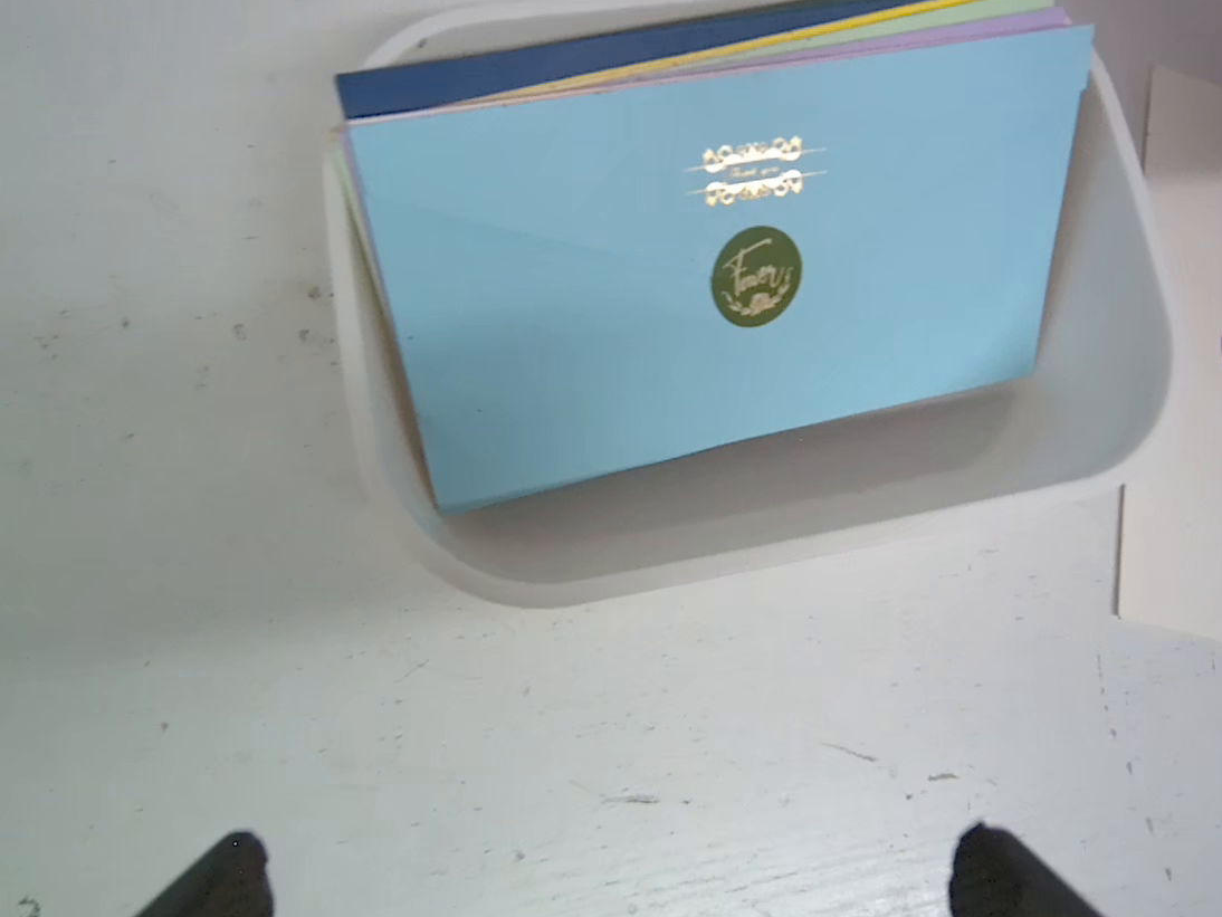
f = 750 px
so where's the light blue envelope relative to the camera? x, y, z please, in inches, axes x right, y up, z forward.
(0.5, 1.9, 8.7)
